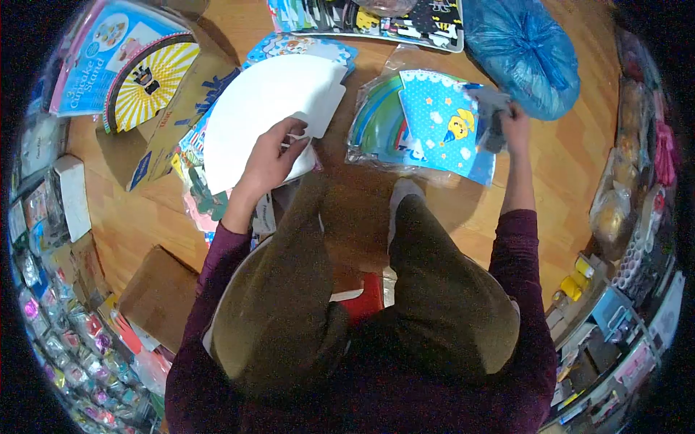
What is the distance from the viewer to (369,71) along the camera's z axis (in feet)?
1.33

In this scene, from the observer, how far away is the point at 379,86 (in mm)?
409

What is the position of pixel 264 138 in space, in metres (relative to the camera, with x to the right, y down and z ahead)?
(-0.119, -0.113, 0.276)

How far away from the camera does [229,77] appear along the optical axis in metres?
0.38

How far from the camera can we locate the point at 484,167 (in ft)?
1.55

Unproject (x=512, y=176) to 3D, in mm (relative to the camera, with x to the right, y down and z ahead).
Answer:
(295, -80, 320)

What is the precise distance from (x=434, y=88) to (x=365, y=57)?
165mm

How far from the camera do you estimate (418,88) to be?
0.40 metres

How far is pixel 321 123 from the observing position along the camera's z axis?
0.39 meters

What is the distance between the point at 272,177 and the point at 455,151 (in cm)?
40.7

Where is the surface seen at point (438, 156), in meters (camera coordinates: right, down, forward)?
(0.200, -0.147, 0.468)

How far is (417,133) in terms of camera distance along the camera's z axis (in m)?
0.45

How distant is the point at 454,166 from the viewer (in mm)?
480

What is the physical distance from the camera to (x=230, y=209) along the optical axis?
0.28m
